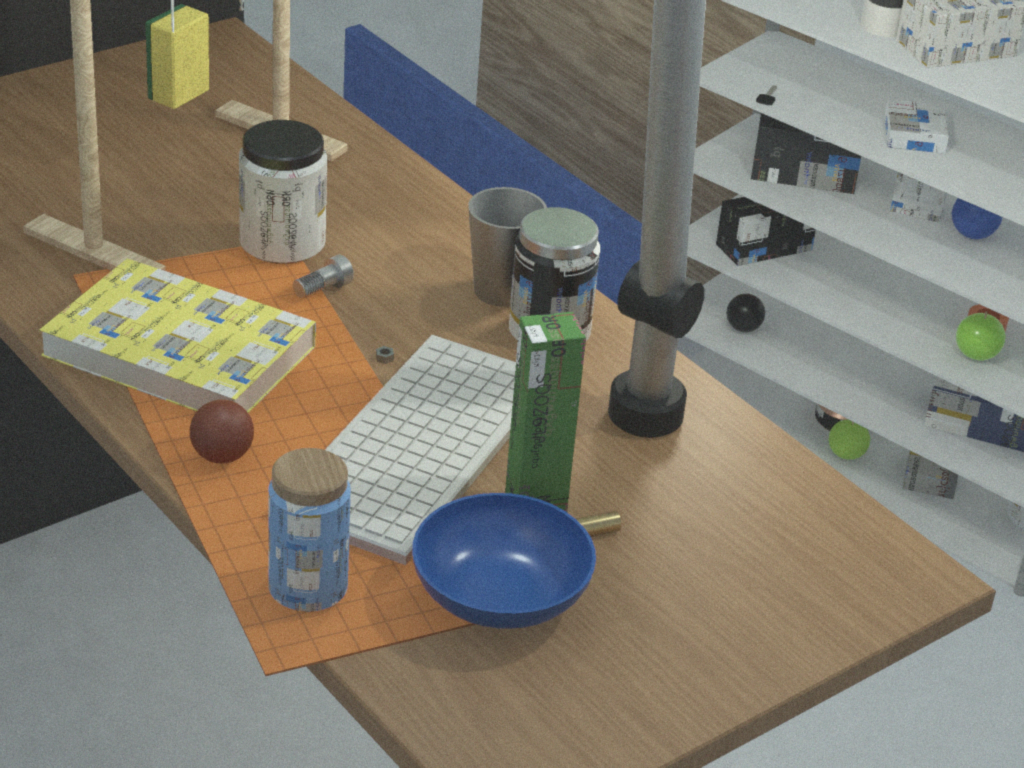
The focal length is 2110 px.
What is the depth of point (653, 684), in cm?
168.8
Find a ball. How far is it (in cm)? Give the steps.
Position in the image: (221, 431)
Opposite edges: (199, 454), (243, 409)
Size in pixels = √((243 - 199)² + (454 - 409)²) = 63 px
Actual size ≈ 5.5 cm
Distance = focal length · actual size / size in pixels = 2110 · 5.5 / 63 = 184.2 cm
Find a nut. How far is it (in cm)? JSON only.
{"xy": [384, 355], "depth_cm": 201.5}
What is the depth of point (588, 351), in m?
2.059
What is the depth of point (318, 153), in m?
2.090
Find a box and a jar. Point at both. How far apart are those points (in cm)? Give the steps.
Box: pixel (545, 407), depth ≈ 177.3 cm
Jar: pixel (282, 191), depth ≈ 208.5 cm
Difference in the image plane ≈ 33.0 cm
Depth difference = 208.5 - 177.3 = 31.2 cm
Total distance = √(difference in the image plane² + depth difference²) = √(33.0² + 31.2²) = 45.4 cm
